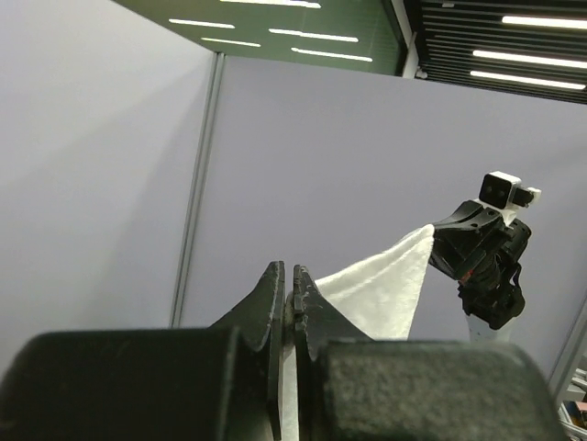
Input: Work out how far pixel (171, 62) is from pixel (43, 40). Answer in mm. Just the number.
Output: 306
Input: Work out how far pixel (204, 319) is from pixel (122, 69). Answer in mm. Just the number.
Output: 772
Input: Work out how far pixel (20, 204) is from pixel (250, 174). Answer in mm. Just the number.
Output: 546
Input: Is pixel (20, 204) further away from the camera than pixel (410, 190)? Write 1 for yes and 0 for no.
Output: 0
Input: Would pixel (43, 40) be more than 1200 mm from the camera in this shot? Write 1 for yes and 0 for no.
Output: 0
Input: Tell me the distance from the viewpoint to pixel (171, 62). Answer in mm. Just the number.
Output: 893
